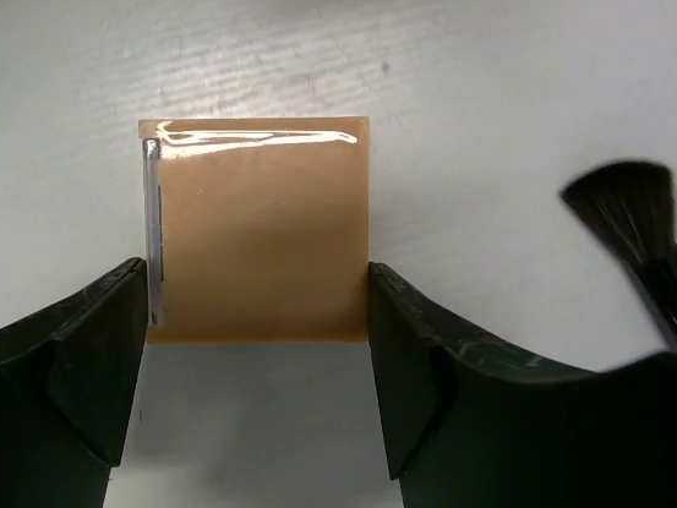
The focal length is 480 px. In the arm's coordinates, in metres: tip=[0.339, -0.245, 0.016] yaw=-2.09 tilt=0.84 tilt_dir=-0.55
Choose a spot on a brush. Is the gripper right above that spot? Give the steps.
Brush: pixel (623, 198)
Where the gripper would land: (258, 272)
Gap right in the picture ≈ 0.112 m
Gap up in the picture ≈ 0.023 m
Picture right, in the arm's axes = (cos(yaw), sin(yaw)) = (cos(-2.09), sin(-2.09)) = (-0.496, -0.868)
Picture up, in the arm's axes = (-sin(yaw), cos(yaw)) = (0.868, -0.496)
Move = gap right * picture right + gap up * picture up = 0.112 * (-0.496, -0.868) + 0.023 * (0.868, -0.496) = (-0.036, -0.109) m
New position = tip + move = (0.339, -0.245) + (-0.036, -0.109) = (0.303, -0.354) m
Distance to move = sqrt((-0.036)^2 + (-0.109)^2) = 0.115 m
Lined up (within 0.02 m)? 0.115 >= 0.02, so no
